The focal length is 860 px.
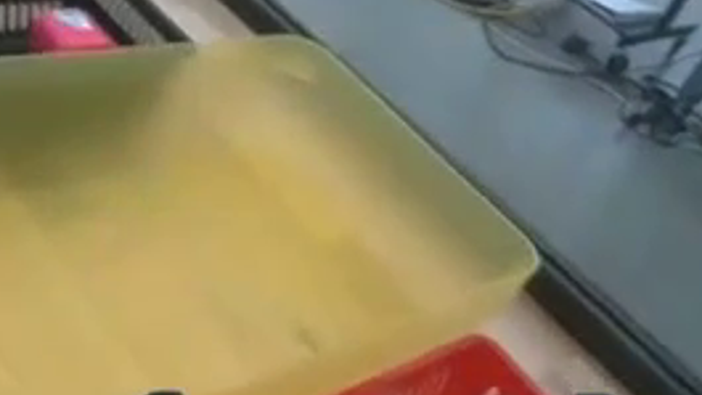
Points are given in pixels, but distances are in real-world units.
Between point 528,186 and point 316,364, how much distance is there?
2.177m

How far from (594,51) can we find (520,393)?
316.2 centimetres

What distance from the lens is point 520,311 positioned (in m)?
0.467

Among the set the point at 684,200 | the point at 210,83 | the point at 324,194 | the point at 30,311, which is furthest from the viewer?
the point at 684,200

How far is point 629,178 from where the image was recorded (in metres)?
2.659

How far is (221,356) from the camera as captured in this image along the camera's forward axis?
1.191ft

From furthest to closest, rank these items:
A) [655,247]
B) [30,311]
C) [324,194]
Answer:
[655,247]
[324,194]
[30,311]

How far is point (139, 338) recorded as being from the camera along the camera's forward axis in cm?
35.4

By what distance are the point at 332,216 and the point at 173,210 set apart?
0.291 ft

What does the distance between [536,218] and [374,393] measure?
2047mm

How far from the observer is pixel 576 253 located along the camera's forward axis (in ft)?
7.348

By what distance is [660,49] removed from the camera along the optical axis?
3435mm

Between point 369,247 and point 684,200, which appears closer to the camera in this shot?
point 369,247

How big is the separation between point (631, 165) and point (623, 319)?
7.826ft

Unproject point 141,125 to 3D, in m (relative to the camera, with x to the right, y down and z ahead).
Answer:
(-0.105, -0.035, 0.429)

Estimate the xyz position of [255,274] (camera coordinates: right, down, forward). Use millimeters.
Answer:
(-46, 37, 412)

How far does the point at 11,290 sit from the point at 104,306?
1.52 inches

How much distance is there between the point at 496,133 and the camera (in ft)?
8.492

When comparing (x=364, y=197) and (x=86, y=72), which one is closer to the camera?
(x=86, y=72)

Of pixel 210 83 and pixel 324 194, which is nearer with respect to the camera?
pixel 210 83

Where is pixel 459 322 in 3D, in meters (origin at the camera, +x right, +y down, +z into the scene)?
(0.044, 0.051, 0.353)

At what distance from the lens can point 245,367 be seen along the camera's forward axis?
0.364 meters

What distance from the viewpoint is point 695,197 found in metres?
2.722
